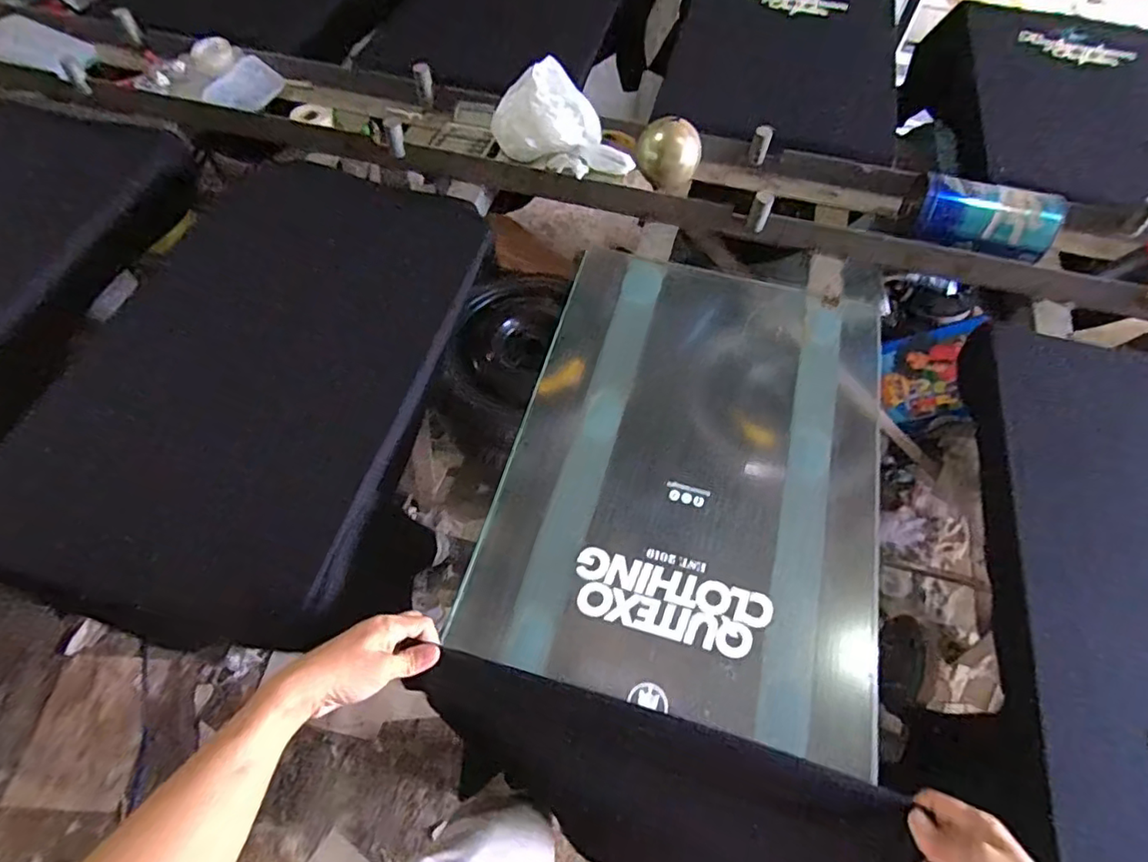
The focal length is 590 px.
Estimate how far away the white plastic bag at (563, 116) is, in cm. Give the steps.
Edges: (534, 63), (621, 177)
Actual size ≈ 21.4 cm
Apparent size = √((621 - 534)² + (177 - 63)²) = 143 px
Depth = focal length × actual size / apparent size = 590 × 21.4 / 143 = 88.3 cm
